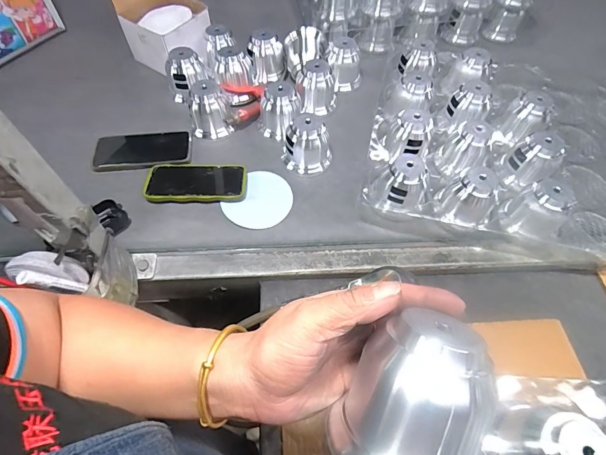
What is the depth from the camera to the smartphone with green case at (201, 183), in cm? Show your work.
Opposite edges: (144, 183), (247, 183)
Physical span parallel to the image plane ≈ 17.4 cm
Span in the image = 247 - 144 = 103 px
Focal length ≈ 360 px
Distance from the camera = focal length * physical span / span in the image = 360 * 17.4 / 103 = 60.8 cm
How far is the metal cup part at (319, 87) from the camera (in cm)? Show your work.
Opposite edges: (313, 59), (321, 116)
Physical span parallel to the image plane ≈ 11.5 cm
Span in the image = sqrt((321 - 313)^2 + (116 - 59)^2) = 58 px
Distance from the camera = focal length * physical span / span in the image = 360 * 11.5 / 58 = 71.4 cm
